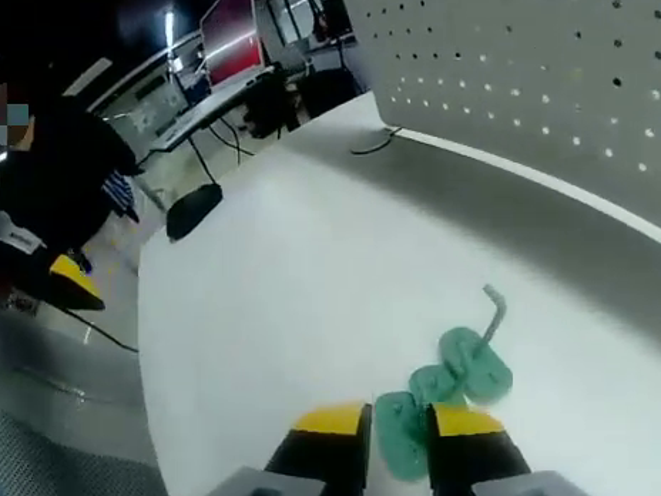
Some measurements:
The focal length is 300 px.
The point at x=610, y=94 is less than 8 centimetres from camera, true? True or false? false
